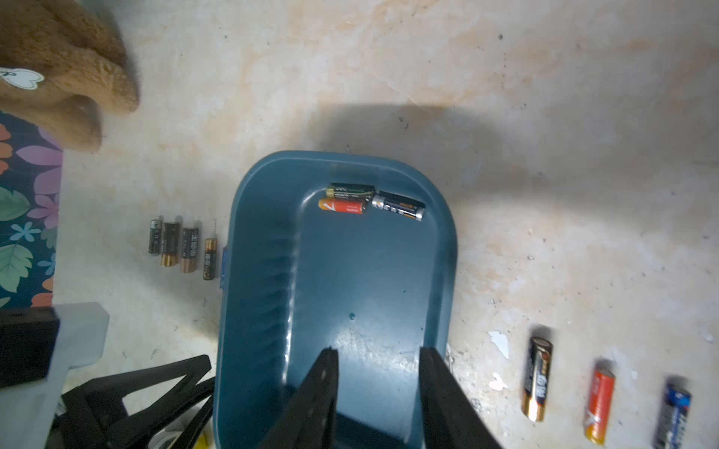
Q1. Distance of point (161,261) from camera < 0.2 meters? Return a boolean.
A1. False

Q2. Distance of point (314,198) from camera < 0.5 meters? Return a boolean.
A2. True

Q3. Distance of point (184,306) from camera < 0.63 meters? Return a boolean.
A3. True

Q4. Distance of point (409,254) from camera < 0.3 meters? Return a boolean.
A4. True

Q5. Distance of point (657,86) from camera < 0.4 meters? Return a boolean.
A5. True

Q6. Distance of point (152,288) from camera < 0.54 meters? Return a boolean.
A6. True

